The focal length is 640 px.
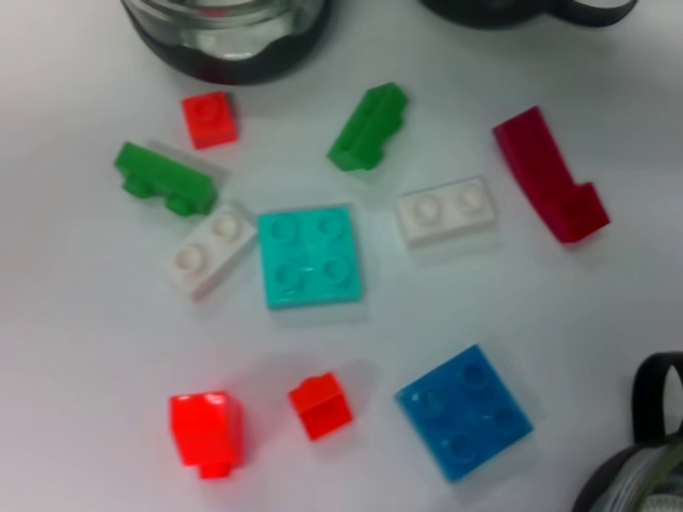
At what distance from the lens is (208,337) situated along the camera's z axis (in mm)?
215

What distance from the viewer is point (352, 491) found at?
20.3 cm

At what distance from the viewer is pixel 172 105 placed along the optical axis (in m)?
0.24

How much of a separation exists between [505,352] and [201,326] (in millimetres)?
102

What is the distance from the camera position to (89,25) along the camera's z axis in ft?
0.82

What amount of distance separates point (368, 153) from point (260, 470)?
0.11 m

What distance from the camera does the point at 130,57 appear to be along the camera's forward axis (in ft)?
0.81

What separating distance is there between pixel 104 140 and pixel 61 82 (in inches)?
1.15

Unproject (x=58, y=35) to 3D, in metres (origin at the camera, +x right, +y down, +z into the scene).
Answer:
(-0.110, -0.085, 0.247)

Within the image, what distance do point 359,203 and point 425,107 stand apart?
0.05 m

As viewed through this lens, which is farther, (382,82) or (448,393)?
(382,82)

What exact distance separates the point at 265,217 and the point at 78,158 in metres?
0.07

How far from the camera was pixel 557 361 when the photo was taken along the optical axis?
218 millimetres

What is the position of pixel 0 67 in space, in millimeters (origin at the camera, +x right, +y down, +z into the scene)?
(-129, -71, 241)

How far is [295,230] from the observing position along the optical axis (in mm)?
219

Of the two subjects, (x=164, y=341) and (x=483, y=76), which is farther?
(x=483, y=76)

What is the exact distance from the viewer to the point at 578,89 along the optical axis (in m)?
0.25

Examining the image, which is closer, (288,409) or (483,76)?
(288,409)

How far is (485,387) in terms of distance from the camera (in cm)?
20.5

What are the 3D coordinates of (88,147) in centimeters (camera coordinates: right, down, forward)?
(-9.3, -4.0, 23.4)

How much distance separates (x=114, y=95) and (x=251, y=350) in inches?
4.28
